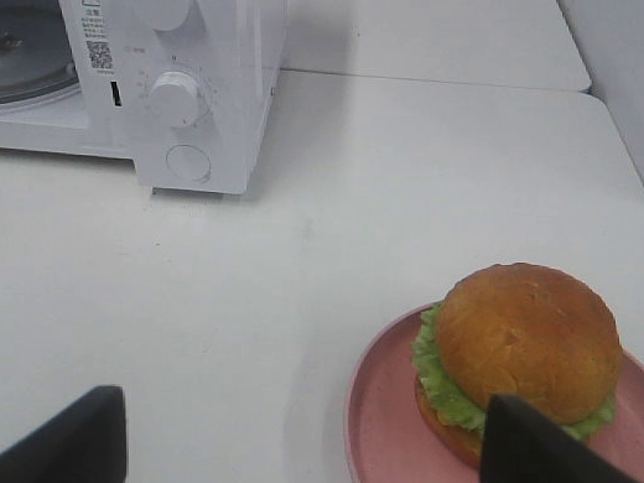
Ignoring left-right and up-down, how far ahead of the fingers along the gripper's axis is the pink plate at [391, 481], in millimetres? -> Around 189 millimetres.
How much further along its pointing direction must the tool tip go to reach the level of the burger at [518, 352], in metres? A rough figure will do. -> Around 0.17 metres.
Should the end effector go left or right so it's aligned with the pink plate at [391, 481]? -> Right.
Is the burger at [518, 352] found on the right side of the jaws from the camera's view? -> Yes.
